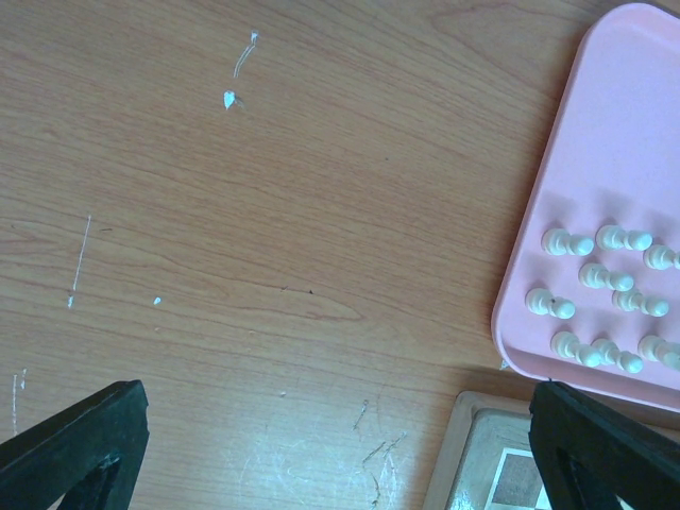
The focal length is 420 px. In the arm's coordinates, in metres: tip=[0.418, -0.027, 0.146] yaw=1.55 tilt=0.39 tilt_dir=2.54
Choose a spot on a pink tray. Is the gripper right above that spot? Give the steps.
Pink tray: at (610, 167)
Going straight down, the gripper lands at: (284, 296)
Offset right in the image ≈ 0.198 m
Offset up in the image ≈ 0.071 m
Image right, in the arm's axes = (cos(yaw), sin(yaw)) = (cos(1.55), sin(1.55)) = (0.021, 1.000)
Image up, in the arm's axes = (-sin(yaw), cos(yaw)) = (-1.000, 0.021)
Move = offset right × image right + offset up × image up = 0.198 × (0.021, 1.000) + 0.071 × (-1.000, 0.021) = (-0.067, 0.199) m
New position = tip + move = (0.418, -0.027) + (-0.067, 0.199) = (0.351, 0.172) m
Length of the move = √((-0.067)² + 0.199²) = 0.210 m
Lined up (within 0.02 m)? 0.210 ≥ 0.02, so no
